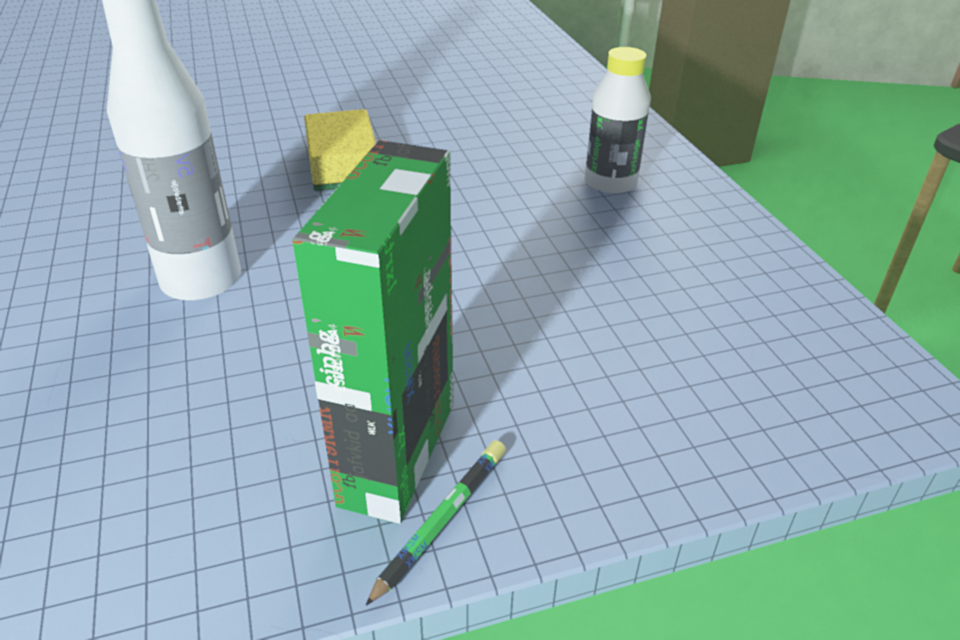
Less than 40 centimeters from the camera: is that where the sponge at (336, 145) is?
No
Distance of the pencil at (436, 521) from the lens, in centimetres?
It's 42 centimeters away.
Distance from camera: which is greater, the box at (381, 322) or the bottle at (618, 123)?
Farther: the bottle
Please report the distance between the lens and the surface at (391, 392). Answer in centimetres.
About 37 centimeters.
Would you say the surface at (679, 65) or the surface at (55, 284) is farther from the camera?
The surface at (679, 65) is farther.
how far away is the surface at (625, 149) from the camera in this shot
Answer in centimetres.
The depth is 68 centimeters.
